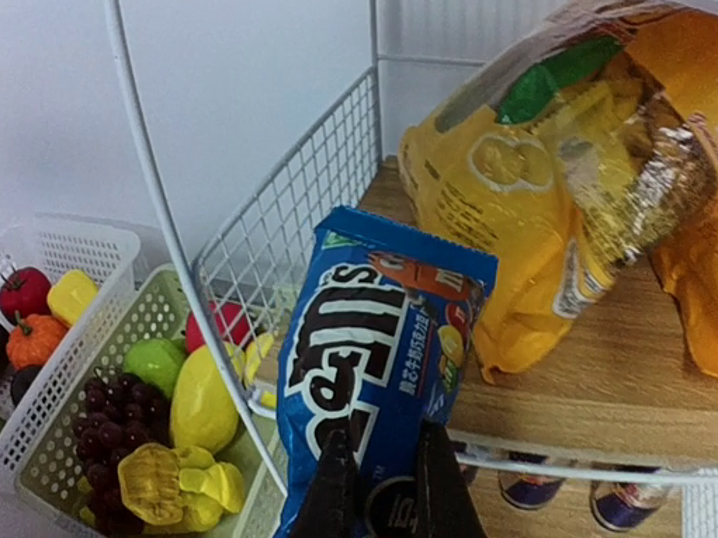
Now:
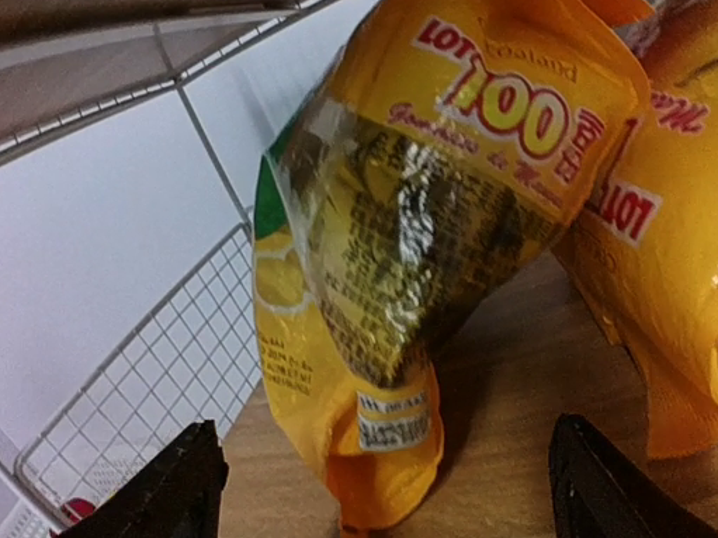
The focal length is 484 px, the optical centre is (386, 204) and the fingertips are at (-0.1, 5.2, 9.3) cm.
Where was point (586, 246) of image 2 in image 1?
[697, 227]
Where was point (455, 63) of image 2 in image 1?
out of view
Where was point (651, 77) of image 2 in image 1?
out of view
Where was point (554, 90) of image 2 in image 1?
out of view
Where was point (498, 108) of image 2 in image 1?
out of view
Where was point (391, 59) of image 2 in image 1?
[704, 85]
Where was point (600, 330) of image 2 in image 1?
[657, 278]
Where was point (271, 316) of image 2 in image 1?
[483, 187]
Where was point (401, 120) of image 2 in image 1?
[696, 124]
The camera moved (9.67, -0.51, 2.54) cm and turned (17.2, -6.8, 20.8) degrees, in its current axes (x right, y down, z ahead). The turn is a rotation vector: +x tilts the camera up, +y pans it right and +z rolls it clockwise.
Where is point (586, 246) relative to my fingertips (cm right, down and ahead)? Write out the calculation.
In image 1: (697, 227)
Lens distortion: too large to triangulate
Estimated depth ≈ 12.5 cm
Right of the camera ≈ 5.5 cm
Down from the camera ≈ 1.2 cm
Offset = (right, down, depth) − fingertips = (5.5, 1.2, 12.5) − (-0.1, 5.2, 9.3) = (5.6, -4.0, 3.2) cm
Between the fingers? no
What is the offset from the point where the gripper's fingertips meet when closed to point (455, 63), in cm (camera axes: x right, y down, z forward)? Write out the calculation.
In image 1: out of view, so can't triangulate
Estimated depth ≈ 9.1 cm
Right of the camera = (x − centre x) × depth ÷ focal length = (455 − 386) × 9.1 ÷ 484 = 1.3 cm
Down from the camera = (y − centre y) × depth ÷ focal length = (63 − 204) × 9.1 ÷ 484 = -2.7 cm
Offset = (right, down, depth) − fingertips = (1.3, -2.7, 9.1) − (-0.1, 5.2, 9.3) = (1.4, -7.9, -0.2) cm
Between the fingers? no
